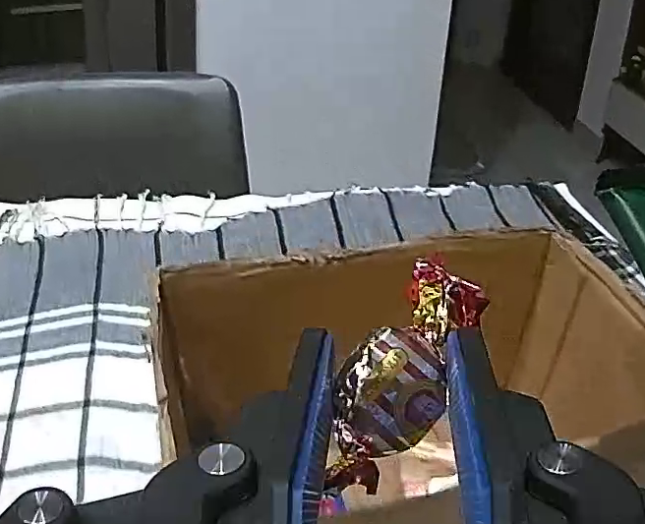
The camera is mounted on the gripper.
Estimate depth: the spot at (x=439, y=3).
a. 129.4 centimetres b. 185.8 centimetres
a. 129.4 centimetres
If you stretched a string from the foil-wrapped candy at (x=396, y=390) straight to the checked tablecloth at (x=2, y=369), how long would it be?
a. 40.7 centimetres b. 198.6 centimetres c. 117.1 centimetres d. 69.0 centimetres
a. 40.7 centimetres
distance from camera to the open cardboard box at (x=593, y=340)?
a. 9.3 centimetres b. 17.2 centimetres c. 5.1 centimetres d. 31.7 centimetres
d. 31.7 centimetres
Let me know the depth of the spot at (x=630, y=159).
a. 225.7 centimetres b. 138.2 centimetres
a. 225.7 centimetres
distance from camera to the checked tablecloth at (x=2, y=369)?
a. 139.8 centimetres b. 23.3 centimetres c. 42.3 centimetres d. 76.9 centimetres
c. 42.3 centimetres
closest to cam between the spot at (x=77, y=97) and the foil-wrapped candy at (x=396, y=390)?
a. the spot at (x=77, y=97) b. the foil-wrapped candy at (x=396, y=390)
b. the foil-wrapped candy at (x=396, y=390)
